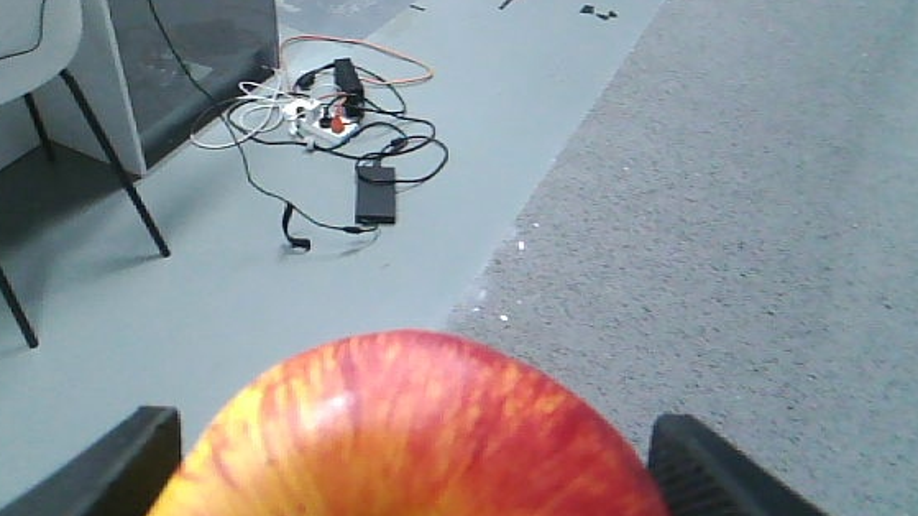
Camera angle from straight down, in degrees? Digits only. 47
